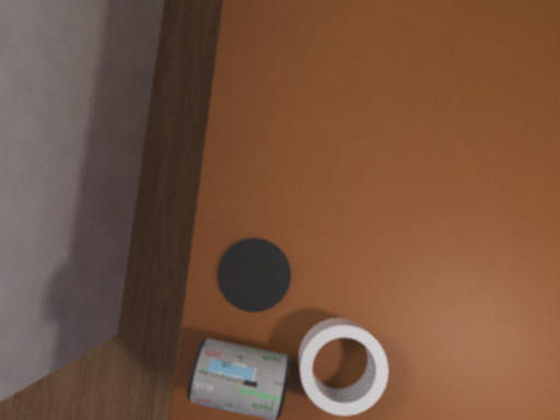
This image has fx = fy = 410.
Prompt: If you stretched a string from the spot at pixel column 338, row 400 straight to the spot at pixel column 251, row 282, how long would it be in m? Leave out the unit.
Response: 0.18

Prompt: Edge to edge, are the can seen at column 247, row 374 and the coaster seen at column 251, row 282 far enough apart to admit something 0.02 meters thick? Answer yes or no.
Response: yes

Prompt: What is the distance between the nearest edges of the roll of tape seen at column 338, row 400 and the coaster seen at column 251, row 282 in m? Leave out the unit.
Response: 0.05

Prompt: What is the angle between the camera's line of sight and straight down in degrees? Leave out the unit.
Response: 4

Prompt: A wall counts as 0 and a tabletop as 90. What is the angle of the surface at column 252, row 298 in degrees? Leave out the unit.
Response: 90

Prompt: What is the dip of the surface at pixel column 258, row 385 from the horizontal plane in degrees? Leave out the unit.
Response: 13

